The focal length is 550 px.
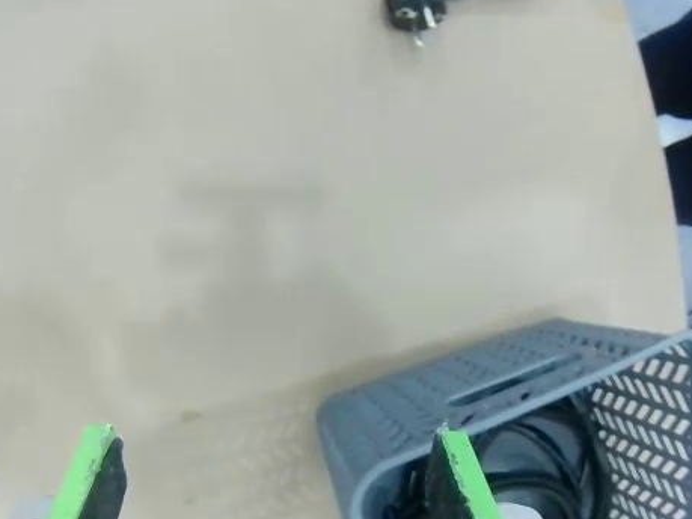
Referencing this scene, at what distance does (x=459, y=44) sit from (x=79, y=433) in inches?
14.03

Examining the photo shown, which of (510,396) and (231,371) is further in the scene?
(231,371)

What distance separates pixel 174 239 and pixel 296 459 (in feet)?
0.523

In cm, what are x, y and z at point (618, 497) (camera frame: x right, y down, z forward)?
(21.5, 18.1, 36.2)

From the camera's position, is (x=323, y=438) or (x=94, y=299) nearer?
(x=94, y=299)

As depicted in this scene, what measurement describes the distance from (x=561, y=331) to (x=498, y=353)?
0.053m

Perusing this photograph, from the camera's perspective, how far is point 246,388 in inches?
12.90

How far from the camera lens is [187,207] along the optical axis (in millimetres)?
314

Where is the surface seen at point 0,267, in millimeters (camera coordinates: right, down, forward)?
(-209, 3, 287)

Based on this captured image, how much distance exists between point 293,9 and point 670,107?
72.1cm

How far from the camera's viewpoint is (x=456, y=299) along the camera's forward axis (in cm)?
35.9

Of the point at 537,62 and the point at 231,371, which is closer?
the point at 231,371

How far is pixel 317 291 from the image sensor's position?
1.101 feet

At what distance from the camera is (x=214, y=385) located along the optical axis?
32.3cm

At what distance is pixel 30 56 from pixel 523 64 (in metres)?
0.331

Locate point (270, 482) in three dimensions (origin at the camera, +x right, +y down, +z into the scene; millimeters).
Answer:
(-49, 144, 334)

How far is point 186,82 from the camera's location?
310 millimetres

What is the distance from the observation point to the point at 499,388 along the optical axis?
0.944 feet

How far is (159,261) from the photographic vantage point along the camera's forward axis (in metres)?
0.312

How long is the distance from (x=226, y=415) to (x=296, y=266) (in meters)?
0.103

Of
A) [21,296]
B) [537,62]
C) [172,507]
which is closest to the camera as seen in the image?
[21,296]

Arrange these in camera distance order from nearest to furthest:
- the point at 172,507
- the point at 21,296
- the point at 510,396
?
the point at 510,396, the point at 21,296, the point at 172,507

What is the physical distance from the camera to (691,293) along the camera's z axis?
1461mm
